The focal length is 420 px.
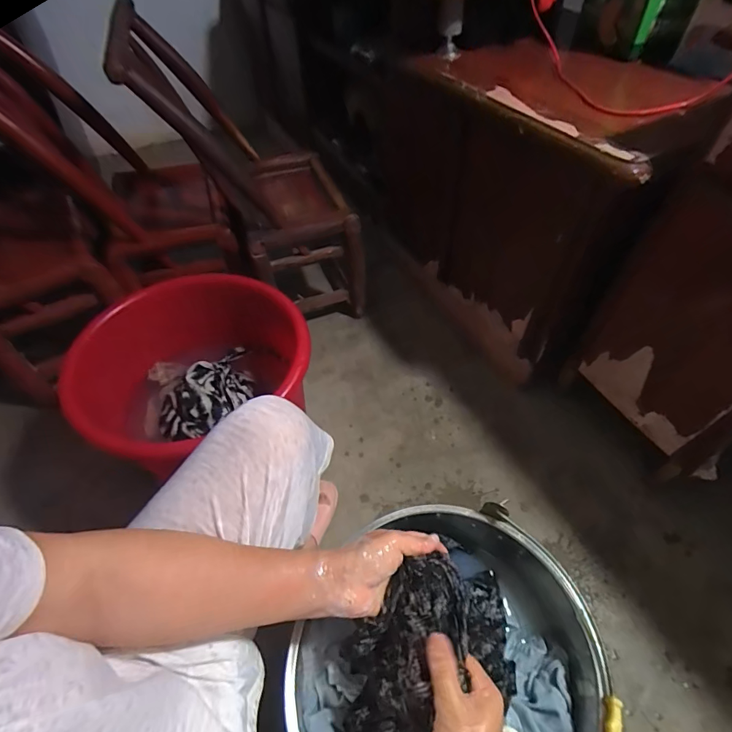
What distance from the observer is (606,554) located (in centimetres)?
74.3

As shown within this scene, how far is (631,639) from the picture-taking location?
658 millimetres

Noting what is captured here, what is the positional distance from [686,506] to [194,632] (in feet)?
2.832

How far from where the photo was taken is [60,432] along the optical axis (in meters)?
0.986

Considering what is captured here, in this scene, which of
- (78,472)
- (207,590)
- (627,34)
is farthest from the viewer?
(78,472)

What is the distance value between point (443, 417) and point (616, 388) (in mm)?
353

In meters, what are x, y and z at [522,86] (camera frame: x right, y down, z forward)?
(0.302, -0.536, 0.824)

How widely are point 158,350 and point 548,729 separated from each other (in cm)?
76.6

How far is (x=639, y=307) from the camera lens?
71.8 centimetres

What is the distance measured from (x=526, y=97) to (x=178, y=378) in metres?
0.866

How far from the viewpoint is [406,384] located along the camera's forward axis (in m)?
1.010

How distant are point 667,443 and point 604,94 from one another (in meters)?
0.673

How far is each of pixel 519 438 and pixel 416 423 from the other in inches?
8.86

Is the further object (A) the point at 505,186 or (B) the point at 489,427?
(B) the point at 489,427

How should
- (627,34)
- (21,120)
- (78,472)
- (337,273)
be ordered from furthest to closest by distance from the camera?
(337,273) > (78,472) > (627,34) > (21,120)

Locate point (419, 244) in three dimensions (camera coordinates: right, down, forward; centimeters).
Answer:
(14.3, -31.7, 111.2)

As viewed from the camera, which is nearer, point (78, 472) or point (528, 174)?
point (528, 174)

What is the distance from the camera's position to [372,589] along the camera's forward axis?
382 millimetres

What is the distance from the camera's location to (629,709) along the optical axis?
0.603 m

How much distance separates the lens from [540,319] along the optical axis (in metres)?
0.824

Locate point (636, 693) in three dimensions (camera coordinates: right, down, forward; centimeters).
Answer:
(41.9, 50.9, 61.4)

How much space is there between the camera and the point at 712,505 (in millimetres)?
758

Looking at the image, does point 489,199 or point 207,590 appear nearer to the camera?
point 207,590
